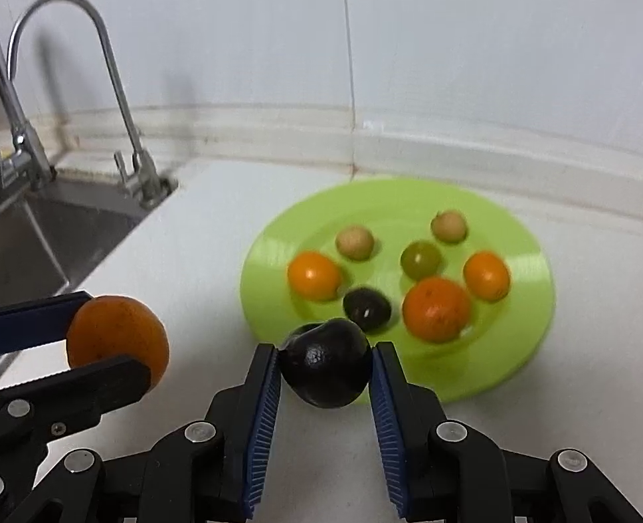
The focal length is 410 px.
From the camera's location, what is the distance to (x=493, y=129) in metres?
0.344

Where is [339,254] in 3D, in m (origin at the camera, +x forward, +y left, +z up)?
(0.302, -0.013, 0.005)

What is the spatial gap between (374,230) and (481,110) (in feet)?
0.501

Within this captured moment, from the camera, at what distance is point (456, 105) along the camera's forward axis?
34.4 centimetres

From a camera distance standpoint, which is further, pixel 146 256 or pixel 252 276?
pixel 146 256

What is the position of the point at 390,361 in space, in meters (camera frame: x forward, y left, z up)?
(0.105, -0.018, -0.026)

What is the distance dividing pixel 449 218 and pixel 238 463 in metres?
0.264

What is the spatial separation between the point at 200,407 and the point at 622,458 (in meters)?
0.254

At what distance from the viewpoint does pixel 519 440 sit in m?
0.192

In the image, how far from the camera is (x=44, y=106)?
1.838 feet

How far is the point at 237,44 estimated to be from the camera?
0.380 meters

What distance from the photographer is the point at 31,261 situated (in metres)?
0.378

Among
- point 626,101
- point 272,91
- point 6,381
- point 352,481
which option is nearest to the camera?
point 352,481

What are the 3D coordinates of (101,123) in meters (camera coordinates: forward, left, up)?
(0.521, 0.328, 0.201)

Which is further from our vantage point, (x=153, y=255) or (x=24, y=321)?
(x=153, y=255)

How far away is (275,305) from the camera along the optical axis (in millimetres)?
267

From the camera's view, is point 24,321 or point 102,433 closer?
point 24,321

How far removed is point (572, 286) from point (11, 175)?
2.278ft

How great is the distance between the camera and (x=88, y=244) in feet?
1.267

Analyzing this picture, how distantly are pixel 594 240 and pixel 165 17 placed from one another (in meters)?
0.499

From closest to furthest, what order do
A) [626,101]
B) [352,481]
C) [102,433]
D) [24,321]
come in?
1. [24,321]
2. [352,481]
3. [102,433]
4. [626,101]

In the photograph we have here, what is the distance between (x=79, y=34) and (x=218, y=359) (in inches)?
19.56

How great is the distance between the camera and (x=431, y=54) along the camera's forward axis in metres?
0.321
